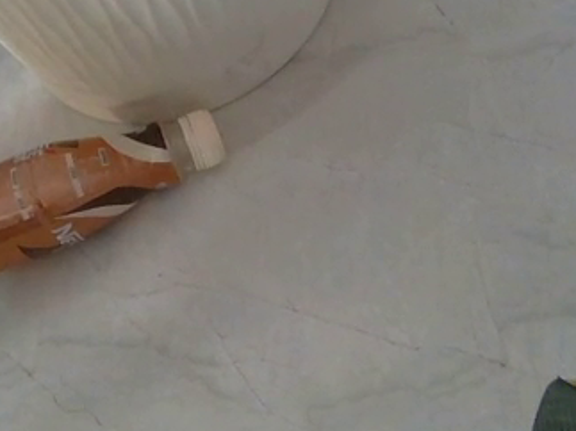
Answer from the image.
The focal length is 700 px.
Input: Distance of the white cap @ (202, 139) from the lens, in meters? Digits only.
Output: 0.375
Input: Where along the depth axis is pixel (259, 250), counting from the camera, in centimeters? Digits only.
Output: 37.4
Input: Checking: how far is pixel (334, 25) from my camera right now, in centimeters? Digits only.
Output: 42.4
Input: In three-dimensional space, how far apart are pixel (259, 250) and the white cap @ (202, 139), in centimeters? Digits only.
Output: 6.6
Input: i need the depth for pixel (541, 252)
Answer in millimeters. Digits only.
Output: 348
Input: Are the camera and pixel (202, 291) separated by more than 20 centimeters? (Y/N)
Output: Y
